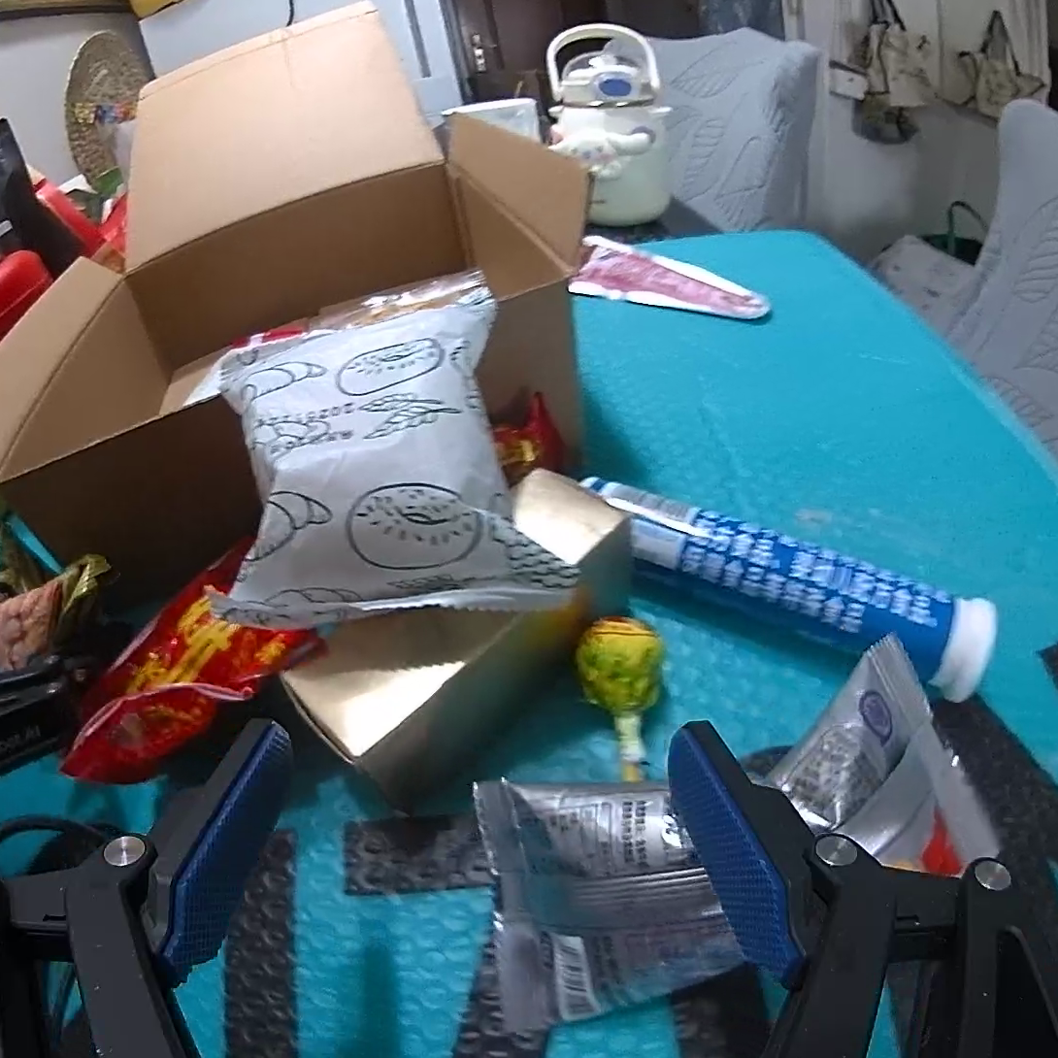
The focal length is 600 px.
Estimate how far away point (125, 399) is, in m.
0.30
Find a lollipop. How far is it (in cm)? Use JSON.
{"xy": [619, 652], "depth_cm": 15.7}
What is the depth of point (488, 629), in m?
0.14
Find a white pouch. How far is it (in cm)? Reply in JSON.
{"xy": [382, 485], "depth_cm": 12.5}
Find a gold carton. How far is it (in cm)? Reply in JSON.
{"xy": [409, 691], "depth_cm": 13.7}
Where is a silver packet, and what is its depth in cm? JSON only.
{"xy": [609, 914], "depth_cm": 12.3}
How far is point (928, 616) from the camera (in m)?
0.14
